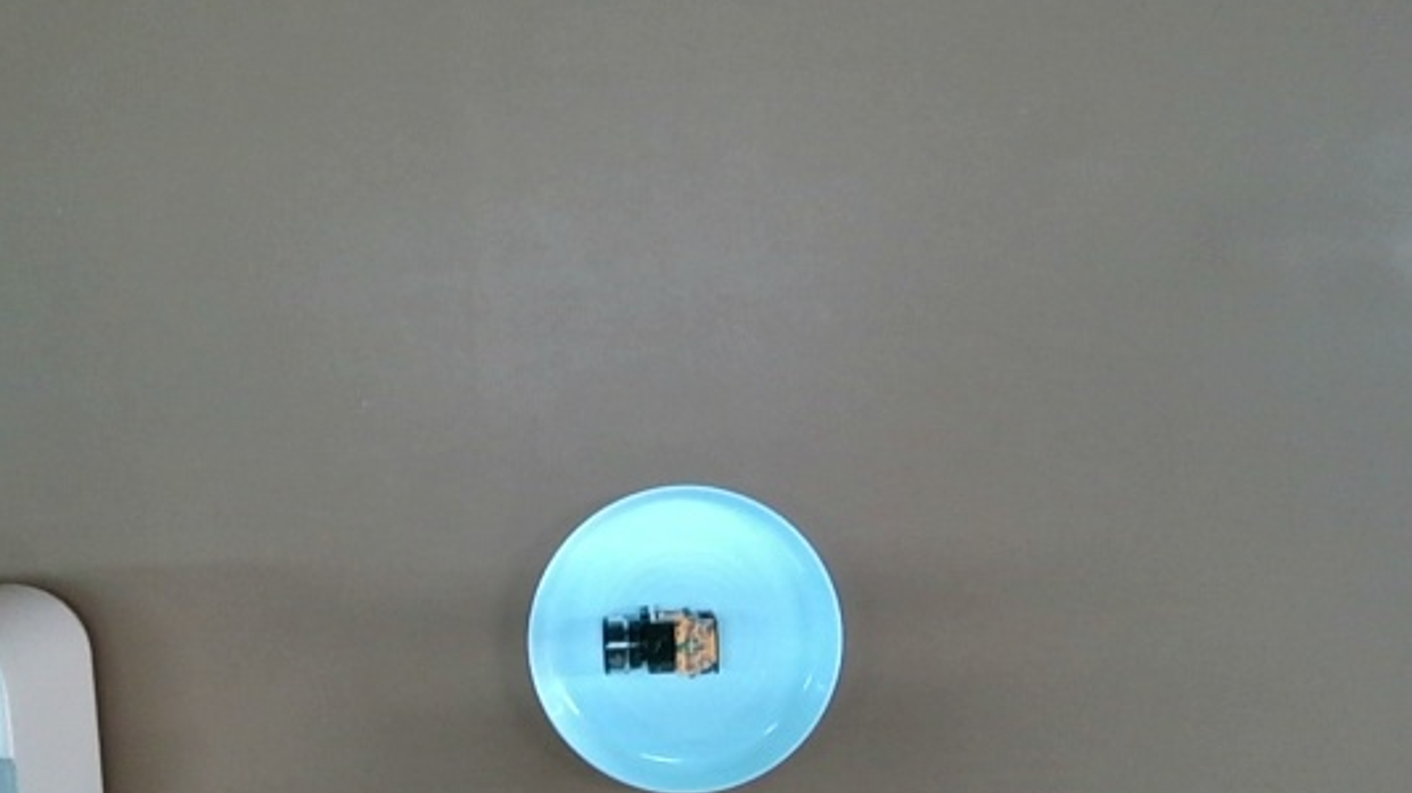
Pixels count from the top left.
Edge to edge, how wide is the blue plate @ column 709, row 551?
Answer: roughly 18.5 centimetres
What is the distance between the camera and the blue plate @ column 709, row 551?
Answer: Around 61.3 centimetres.
